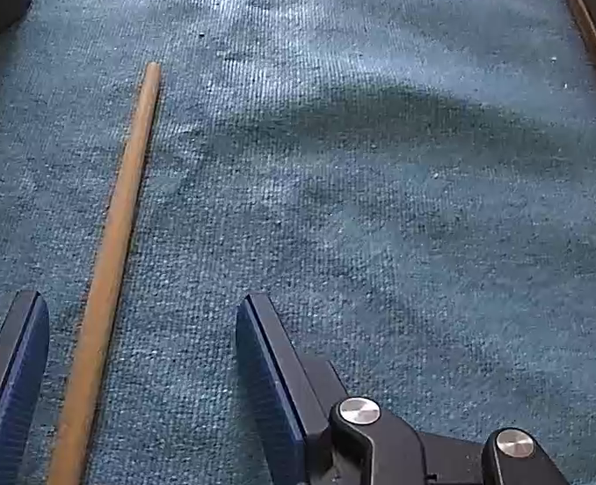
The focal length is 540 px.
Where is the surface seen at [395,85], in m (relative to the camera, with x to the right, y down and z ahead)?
(0.034, -0.050, 0.174)

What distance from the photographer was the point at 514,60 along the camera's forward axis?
0.614 feet

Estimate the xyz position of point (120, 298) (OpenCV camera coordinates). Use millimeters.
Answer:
(-45, 15, 134)

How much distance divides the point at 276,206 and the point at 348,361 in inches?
1.86

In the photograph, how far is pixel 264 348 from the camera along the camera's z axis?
10.6cm

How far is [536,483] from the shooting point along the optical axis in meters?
0.074

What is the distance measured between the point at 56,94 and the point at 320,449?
0.143 m

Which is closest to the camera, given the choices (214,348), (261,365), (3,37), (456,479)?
(456,479)

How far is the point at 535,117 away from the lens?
0.174 metres

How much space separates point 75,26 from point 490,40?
0.161 m

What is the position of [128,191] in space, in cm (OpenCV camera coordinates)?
(-4.7, -1.4, 14.4)

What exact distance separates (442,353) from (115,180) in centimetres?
10.3

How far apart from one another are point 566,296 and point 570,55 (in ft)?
0.343

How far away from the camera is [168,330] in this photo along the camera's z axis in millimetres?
131

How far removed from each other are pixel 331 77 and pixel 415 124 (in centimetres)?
3.2

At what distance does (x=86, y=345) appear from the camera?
0.123 m

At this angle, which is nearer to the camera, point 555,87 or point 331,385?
point 331,385

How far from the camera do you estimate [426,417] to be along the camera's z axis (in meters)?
0.128

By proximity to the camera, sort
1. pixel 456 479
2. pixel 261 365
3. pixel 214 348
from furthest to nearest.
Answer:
1. pixel 214 348
2. pixel 261 365
3. pixel 456 479

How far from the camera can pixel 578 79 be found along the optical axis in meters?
0.186

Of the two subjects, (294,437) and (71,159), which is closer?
(294,437)

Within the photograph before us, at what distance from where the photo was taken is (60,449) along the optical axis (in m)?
0.110

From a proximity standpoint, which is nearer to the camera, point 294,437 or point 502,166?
point 294,437
